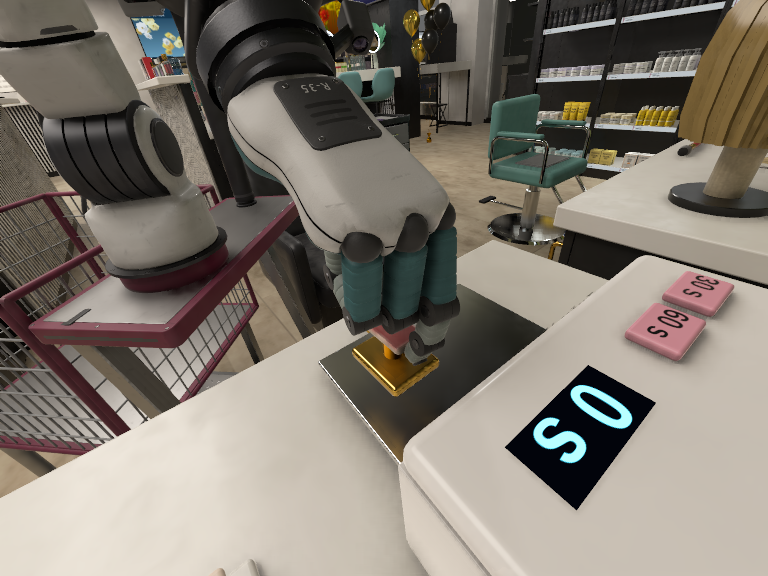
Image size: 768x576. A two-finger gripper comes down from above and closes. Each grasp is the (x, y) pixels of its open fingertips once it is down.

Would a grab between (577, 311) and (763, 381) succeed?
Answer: Yes

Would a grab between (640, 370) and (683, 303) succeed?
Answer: No

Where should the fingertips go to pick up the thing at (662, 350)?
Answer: [[612, 311], [726, 359]]

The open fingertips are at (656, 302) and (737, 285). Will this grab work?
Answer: No

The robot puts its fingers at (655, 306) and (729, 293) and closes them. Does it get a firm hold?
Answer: No

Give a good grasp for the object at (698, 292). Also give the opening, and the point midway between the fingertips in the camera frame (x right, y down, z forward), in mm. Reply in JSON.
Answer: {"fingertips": [[647, 279], [753, 314]], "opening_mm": 45, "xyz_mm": [170, 4, 174]}

